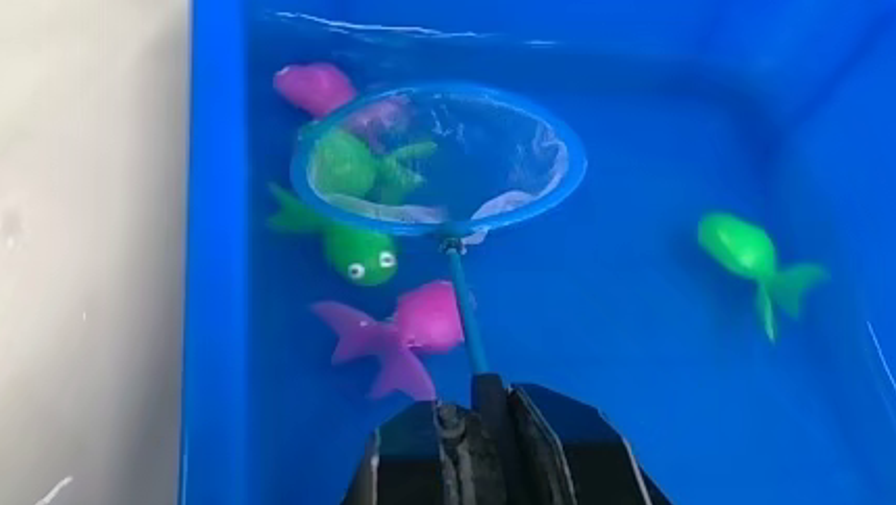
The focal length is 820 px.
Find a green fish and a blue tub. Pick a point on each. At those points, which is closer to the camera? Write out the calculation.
Green fish: pixel (738, 245), depth: about 22.1 cm
Blue tub: pixel (749, 53), depth: about 25.2 cm
Depths: 22.1 < 25.2
Closer: green fish
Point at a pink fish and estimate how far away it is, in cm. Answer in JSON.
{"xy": [424, 324], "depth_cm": 19.6}
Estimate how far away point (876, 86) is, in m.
0.22
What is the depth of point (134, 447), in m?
0.18
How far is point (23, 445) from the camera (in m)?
0.18
